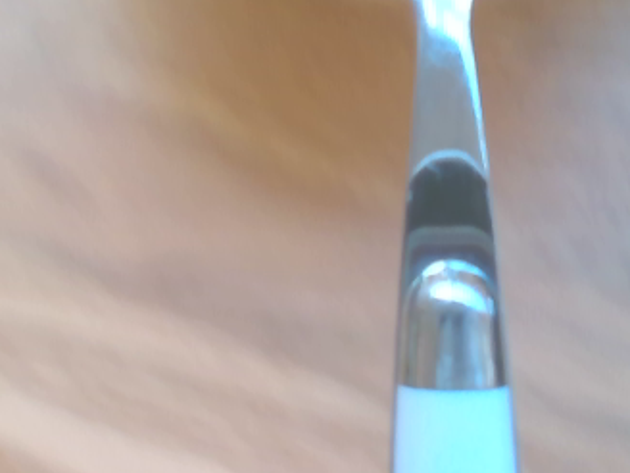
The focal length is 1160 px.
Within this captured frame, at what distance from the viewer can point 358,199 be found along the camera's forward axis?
31.7 centimetres

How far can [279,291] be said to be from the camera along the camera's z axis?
31.5 cm

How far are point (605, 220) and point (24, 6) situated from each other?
16.8cm

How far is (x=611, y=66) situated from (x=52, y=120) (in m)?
0.152

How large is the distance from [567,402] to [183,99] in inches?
5.11

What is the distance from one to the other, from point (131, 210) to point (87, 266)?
0.063 feet

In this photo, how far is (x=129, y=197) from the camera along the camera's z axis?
1.025 ft

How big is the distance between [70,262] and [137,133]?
39mm

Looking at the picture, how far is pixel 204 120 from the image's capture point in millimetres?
314

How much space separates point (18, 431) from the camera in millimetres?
309

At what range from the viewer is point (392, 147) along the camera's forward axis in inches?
12.55

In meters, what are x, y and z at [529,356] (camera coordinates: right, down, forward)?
(0.056, 0.032, 0.319)

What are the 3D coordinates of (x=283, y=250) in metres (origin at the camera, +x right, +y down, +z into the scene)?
(-0.008, 0.004, 0.315)

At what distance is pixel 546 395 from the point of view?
1.046 ft

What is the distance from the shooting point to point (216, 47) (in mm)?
315

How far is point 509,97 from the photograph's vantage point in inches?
12.66

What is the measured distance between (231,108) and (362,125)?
0.118 ft

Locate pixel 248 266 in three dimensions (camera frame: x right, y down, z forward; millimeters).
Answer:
(-18, 8, 314)
